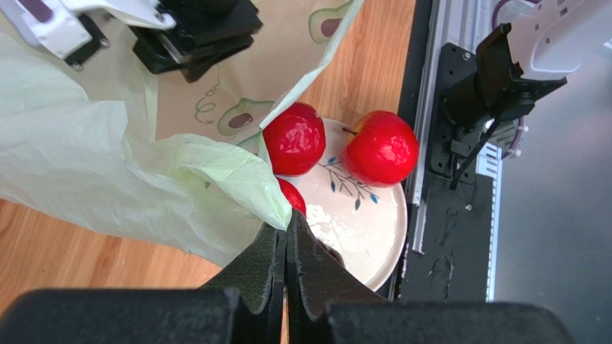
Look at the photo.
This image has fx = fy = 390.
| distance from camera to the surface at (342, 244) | 0.43 m |
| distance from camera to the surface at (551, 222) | 0.55 m |
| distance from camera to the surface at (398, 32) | 0.55 m |
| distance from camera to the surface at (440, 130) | 0.51 m |
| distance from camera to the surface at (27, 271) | 0.32 m |
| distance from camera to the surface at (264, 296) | 0.07 m |
